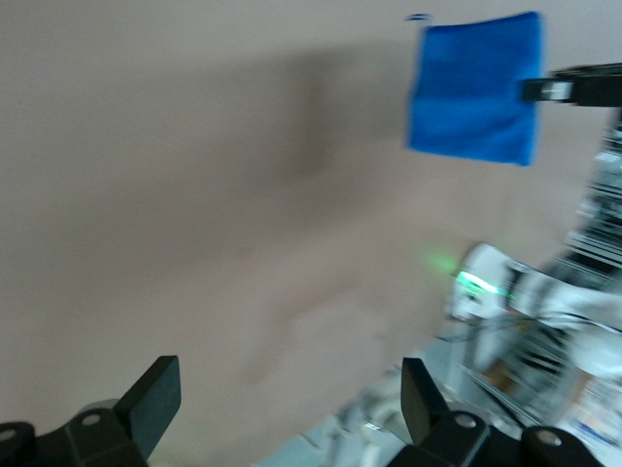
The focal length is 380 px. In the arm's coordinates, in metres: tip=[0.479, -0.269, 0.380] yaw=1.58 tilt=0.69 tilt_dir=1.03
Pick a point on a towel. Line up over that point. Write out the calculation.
Towel: at (476, 88)
Spot straight below the gripper: (120, 183)
Offset right in the image ≈ 0.358 m
Offset up in the image ≈ 0.100 m
Image right, in the arm's axes = (cos(yaw), sin(yaw)) = (cos(1.58), sin(1.58)) = (-0.009, 1.000)
Image up, in the arm's axes = (-sin(yaw), cos(yaw)) = (-1.000, -0.009)
Move = offset right × image right + offset up × image up = 0.358 × (-0.009, 1.000) + 0.100 × (-1.000, -0.009) = (-0.103, 0.357) m
Goal = tip + move = (0.479, -0.269) + (-0.103, 0.357) = (0.376, 0.088) m
Distance to move = √((-0.103)² + 0.357²) = 0.372 m
Lined up to begin with (within 0.02 m)? 0.372 ≥ 0.02, so no
